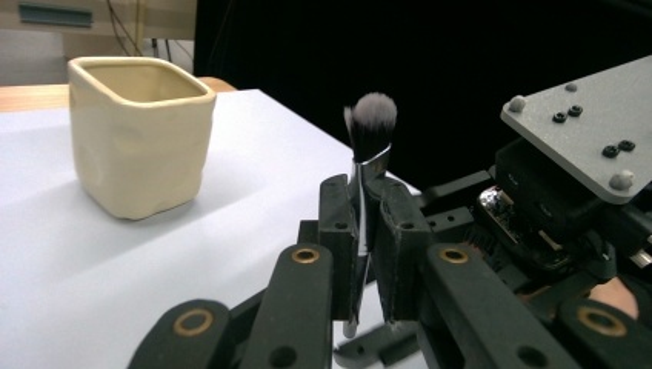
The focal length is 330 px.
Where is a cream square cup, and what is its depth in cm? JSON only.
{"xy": [145, 179], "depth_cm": 24.6}
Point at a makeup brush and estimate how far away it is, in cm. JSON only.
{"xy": [369, 119], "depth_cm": 8.7}
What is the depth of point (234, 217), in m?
0.316
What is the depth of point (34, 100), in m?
0.383
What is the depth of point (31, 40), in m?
1.736
